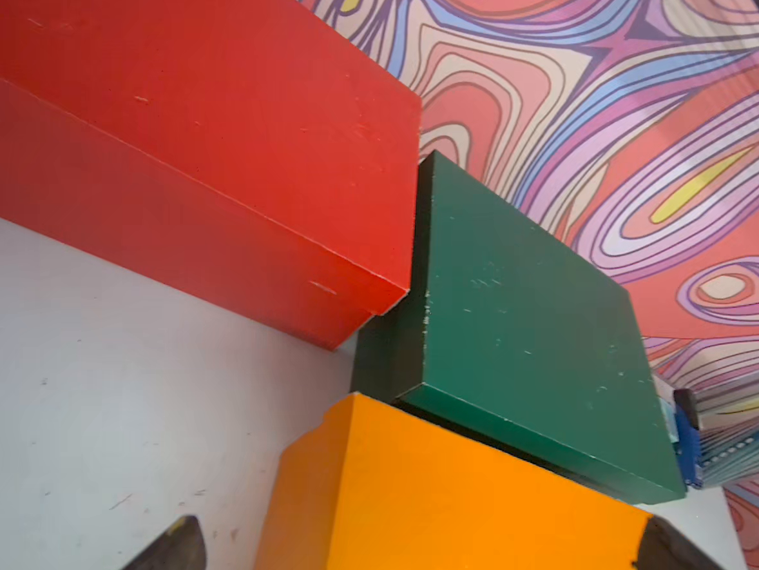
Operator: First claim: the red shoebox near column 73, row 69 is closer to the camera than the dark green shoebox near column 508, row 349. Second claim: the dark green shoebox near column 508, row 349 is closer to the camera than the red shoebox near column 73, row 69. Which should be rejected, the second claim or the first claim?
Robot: the second claim
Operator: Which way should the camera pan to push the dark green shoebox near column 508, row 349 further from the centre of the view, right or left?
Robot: left
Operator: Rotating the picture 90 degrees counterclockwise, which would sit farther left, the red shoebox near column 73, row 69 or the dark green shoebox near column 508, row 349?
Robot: the red shoebox
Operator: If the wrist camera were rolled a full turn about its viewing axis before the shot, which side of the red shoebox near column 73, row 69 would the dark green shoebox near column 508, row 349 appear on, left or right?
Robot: right
